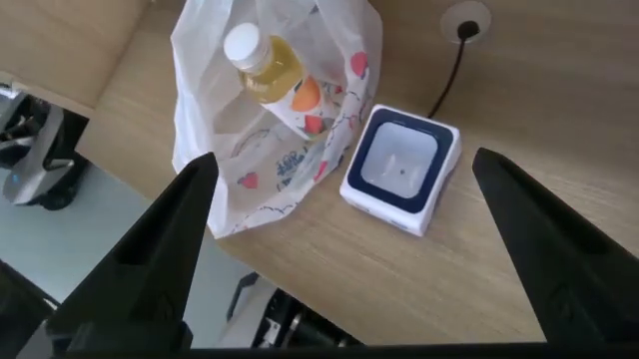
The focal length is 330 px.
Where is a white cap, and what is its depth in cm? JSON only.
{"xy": [247, 46], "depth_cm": 27.9}
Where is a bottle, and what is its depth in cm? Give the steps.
Location: (278, 83)
Edges: (255, 99), (299, 63)
Apparent span = sqrt((299 - 255)^2 + (99 - 63)^2) = 57 px
Actual span ≈ 5.5 cm
Distance from the camera = focal length * actual span / apparent span = 330 * 5.5 / 57 = 31.8 cm
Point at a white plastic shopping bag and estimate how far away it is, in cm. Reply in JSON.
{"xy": [274, 165], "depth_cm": 45.1}
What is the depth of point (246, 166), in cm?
46.3
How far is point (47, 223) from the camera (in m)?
1.78
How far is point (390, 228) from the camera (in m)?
0.38
